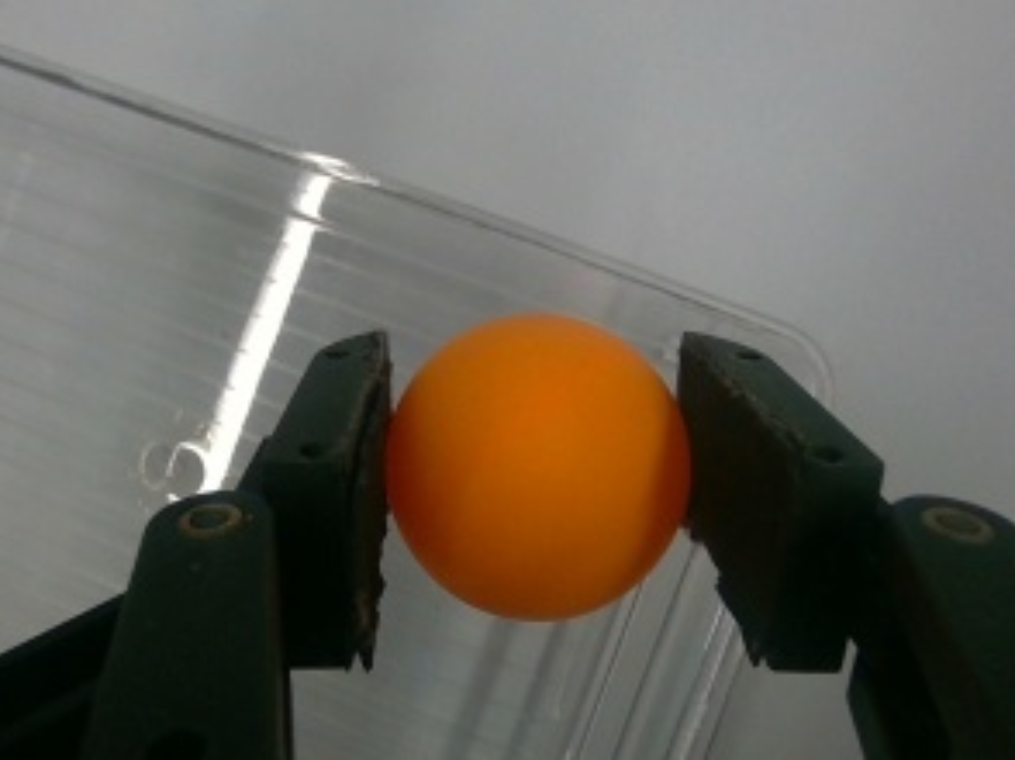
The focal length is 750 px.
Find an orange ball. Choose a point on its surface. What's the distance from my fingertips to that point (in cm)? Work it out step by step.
Where the fingertips would meet: pixel (533, 395), depth ≈ 11.4 cm
Orange ball: pixel (536, 440), depth ≈ 7.8 cm
Forward = object depth - fingertip depth = 7.8 - 11.4 = -3.6 cm
Right of the fingertips ≈ -0.3 cm
Down from the fingertips ≈ 0.2 cm
Distance = sqrt(forward^2 + right^2 + down^2) = sqrt((-3.6)^2 + (-0.3)^2 + 0.2^2) = 3.6 cm
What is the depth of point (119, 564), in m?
0.213
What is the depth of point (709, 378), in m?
0.088
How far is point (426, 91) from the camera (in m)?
0.208
